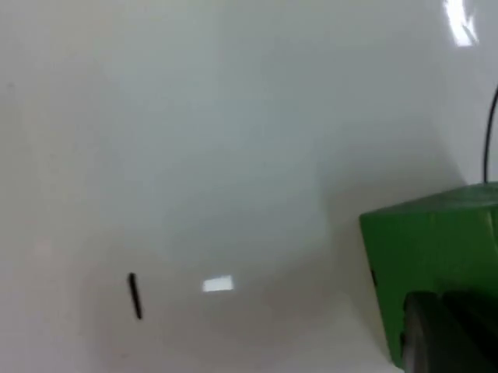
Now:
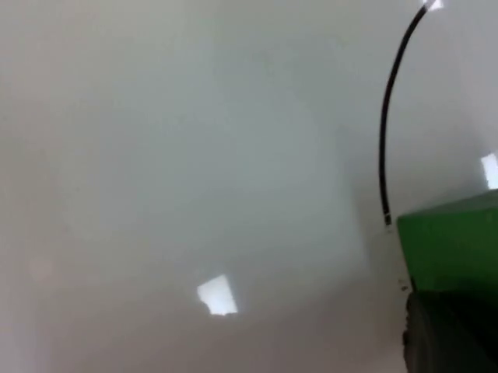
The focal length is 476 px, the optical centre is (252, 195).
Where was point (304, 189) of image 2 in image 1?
[422, 167]
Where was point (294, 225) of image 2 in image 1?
[413, 194]
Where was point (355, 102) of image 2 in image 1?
[466, 105]
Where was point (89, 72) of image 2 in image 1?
[282, 53]
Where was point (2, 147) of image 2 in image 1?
[221, 100]
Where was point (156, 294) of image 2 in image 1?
[312, 227]
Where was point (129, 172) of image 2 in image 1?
[302, 133]
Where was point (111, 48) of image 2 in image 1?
[298, 37]
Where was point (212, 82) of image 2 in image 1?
[365, 73]
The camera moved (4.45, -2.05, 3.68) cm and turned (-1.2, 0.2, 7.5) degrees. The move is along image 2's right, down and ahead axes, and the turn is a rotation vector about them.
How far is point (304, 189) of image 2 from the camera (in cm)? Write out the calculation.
In image 1: (422, 167)
Lens distortion: small
Corrected for the turn = (422, 167) rotated by (1.2, -0.2, -7.5) degrees = (415, 135)
Shift in x = 415 - 304 = 111 px
Pixels from centre = 415 - 252 = 163 px
Depth = (focal length × move right - pixels from centre × move ahead) / shift = (476 × 4.45 - 163 × 3.68) / 111 = (2118.2 - 599.84) / 111 = 1518.36 / 111 = 13.7 cm
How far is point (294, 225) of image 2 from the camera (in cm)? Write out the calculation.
In image 1: (413, 194)
Lens distortion: small
Corrected for the turn = (413, 194) rotated by (1.2, -0.2, -7.5) degrees = (409, 163)
Shift in x = 409 - 294 = 115 px
Pixels from centre = 409 - 252 = 157 px
Depth = (focal length × move right - pixels from centre × move ahead) / shift = (476 × 4.45 - 157 × 3.68) / 115 = (2118.2 - 577.76) / 115 = 1540.44 / 115 = 13.4 cm
